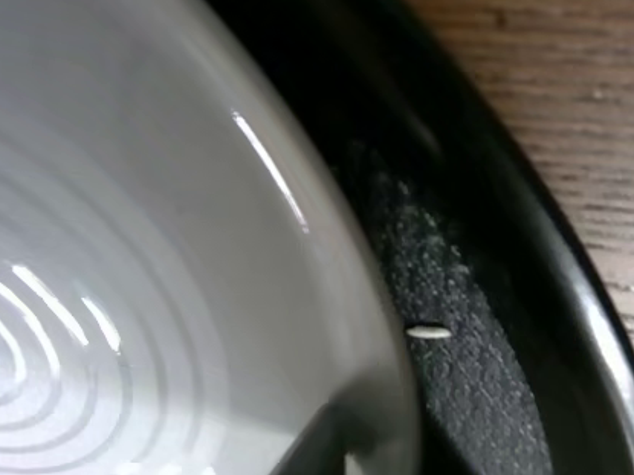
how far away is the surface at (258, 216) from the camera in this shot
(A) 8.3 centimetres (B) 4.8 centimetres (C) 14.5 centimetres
A
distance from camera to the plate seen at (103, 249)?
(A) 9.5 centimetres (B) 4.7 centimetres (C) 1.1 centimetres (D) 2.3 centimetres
A
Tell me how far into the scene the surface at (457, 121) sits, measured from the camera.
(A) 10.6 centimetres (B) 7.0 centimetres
B
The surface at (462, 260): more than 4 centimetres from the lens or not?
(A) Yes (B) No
A
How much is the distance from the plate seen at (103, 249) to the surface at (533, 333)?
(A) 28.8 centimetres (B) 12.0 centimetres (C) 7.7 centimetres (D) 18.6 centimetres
C
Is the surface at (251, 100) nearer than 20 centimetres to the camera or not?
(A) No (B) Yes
B
